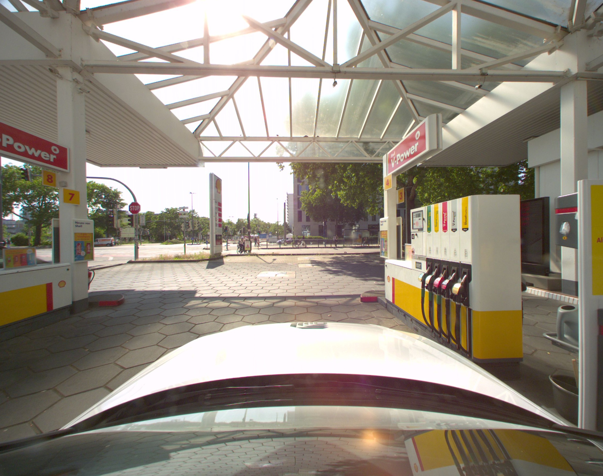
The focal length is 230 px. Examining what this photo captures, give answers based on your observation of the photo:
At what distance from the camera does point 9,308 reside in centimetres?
340

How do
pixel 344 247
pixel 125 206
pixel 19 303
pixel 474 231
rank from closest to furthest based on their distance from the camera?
pixel 474 231
pixel 19 303
pixel 125 206
pixel 344 247

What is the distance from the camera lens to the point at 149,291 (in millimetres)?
6386

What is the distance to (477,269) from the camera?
2.42 metres

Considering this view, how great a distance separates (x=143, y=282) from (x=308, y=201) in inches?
1874

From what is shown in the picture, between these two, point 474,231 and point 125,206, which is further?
point 125,206

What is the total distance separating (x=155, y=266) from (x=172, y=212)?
7734 cm

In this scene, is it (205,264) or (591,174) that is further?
(205,264)

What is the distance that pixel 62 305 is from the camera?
13.8 feet

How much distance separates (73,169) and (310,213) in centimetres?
5324

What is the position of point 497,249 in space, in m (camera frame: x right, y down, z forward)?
(2.06, 0.14, 2.42)

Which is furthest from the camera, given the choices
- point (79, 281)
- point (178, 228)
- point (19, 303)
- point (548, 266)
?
point (178, 228)

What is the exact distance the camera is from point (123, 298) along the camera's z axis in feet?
17.4

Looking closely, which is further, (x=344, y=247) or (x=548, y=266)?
(x=344, y=247)

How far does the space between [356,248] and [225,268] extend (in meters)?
22.5

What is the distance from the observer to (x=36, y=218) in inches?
1822

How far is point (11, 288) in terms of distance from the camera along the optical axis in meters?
3.45

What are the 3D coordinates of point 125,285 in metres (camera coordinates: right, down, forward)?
(-5.84, 1.58, 7.33)

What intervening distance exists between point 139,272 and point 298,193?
2361 inches

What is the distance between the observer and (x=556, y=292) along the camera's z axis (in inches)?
208

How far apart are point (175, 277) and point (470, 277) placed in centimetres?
920

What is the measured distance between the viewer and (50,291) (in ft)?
13.1

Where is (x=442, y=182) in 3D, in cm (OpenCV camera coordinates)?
(1430, -562, 2357)
